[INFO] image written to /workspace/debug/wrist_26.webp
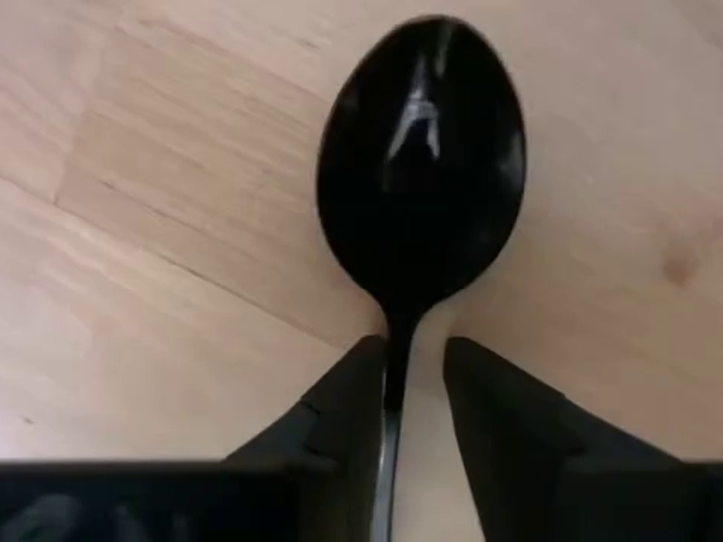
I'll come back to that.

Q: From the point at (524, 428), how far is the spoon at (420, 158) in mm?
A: 49 millimetres.
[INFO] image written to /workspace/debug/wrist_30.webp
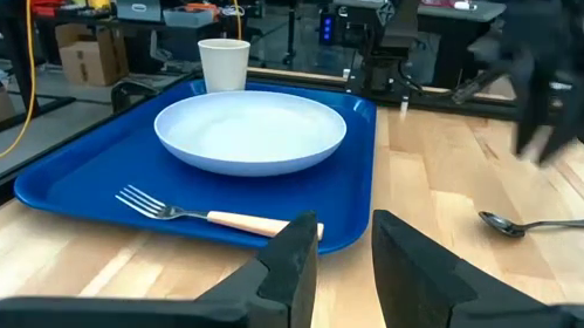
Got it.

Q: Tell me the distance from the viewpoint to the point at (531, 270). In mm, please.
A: 331 millimetres.
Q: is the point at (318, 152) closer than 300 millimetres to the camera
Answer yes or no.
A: No.
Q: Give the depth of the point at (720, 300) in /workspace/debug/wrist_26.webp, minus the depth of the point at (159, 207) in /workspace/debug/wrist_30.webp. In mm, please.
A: -283 millimetres.
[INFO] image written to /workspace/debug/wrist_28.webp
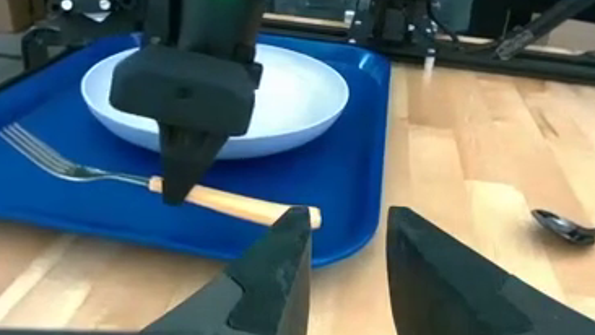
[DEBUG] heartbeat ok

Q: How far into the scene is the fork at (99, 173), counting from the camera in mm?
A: 417 millimetres.
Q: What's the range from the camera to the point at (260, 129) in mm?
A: 493 millimetres.
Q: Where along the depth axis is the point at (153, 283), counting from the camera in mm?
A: 319 millimetres.
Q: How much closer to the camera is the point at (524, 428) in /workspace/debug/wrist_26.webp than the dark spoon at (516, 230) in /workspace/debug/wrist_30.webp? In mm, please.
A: 304 millimetres.
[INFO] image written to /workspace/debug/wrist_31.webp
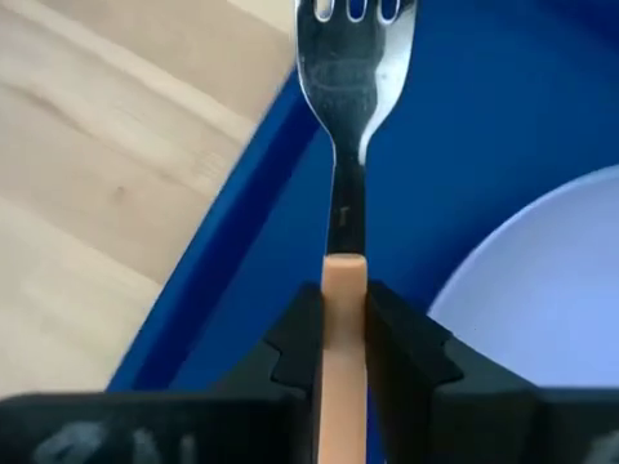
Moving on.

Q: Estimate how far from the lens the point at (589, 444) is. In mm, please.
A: 34 millimetres.
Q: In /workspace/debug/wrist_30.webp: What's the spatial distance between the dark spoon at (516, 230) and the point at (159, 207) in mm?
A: 358 millimetres.
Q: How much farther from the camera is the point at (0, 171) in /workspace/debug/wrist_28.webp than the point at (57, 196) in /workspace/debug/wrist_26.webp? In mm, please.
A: 292 millimetres.
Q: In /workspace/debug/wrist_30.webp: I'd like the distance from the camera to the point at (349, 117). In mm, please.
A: 644 millimetres.
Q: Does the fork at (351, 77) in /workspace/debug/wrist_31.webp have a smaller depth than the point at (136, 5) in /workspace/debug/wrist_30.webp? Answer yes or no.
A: Yes.
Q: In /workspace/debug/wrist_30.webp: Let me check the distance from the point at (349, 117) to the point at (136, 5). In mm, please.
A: 1812 millimetres.
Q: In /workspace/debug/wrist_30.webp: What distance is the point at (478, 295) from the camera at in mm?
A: 59 millimetres.
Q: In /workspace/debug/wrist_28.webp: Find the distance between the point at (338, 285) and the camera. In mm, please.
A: 332 millimetres.
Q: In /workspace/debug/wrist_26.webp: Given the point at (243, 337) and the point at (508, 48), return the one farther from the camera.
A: The point at (243, 337).
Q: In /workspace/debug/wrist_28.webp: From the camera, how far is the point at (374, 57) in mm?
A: 649 millimetres.
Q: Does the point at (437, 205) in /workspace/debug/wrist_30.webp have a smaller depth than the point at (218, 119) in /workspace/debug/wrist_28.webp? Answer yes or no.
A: No.
